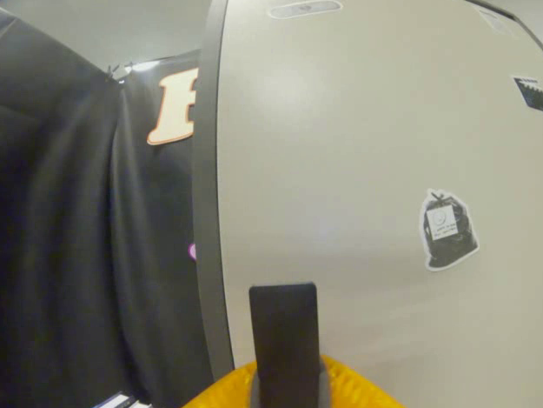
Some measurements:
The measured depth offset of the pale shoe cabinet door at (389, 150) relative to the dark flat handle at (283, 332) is 2 inches.
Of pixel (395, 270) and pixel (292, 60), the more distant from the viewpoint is pixel (292, 60).
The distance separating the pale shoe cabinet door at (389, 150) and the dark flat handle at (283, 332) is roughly 5 inches.
